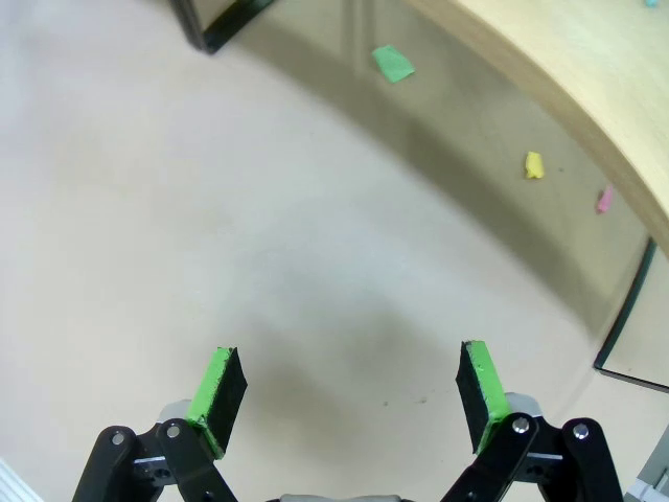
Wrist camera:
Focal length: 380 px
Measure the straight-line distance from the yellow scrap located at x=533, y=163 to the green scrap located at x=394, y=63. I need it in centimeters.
13.3 centimeters
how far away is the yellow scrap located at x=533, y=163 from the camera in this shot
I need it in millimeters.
261 millimeters
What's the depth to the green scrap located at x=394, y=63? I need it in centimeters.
25.6 centimeters
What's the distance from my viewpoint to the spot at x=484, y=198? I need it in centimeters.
25.7 centimeters
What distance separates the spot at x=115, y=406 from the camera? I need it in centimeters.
22.4 centimeters
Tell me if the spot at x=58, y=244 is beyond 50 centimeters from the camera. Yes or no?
no
